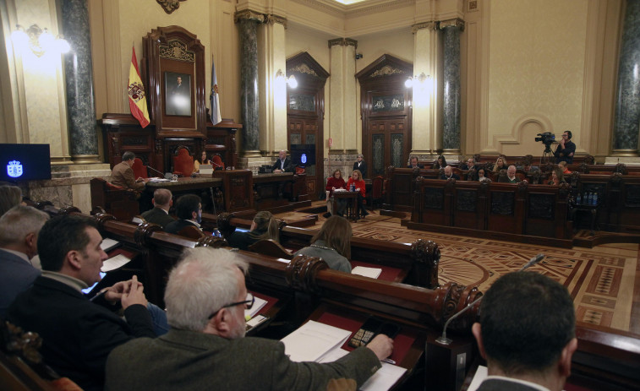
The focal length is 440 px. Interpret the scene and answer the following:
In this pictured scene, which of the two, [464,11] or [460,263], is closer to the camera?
[460,263]

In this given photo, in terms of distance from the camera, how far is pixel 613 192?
260 inches

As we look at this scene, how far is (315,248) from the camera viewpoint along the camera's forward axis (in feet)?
8.65

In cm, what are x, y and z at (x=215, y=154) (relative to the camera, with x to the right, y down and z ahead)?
(-227, -90, 948)

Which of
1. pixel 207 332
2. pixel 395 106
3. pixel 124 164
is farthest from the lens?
pixel 395 106

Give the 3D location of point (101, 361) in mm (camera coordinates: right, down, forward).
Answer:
(-729, 557, 1467)

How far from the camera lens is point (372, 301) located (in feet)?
5.84

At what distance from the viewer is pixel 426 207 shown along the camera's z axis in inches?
296

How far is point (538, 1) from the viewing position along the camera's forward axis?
9.59m

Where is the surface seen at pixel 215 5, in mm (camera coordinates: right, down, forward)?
(-2240, -4065, 9375)

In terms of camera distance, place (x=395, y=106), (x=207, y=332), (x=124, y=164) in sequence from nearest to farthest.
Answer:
1. (x=207, y=332)
2. (x=124, y=164)
3. (x=395, y=106)

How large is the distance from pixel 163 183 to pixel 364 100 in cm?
709

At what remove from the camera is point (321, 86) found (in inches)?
482

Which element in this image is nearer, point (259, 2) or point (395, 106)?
point (259, 2)

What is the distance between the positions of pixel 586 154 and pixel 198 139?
8157 mm

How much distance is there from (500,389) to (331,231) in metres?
1.77

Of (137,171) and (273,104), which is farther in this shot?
(273,104)

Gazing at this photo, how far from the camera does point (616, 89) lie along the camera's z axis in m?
8.78

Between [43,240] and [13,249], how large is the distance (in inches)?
23.2

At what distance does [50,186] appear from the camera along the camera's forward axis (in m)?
6.53

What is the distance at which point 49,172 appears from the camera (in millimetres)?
6340

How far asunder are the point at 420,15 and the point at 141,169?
7.40 metres

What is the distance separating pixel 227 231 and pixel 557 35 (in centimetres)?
886
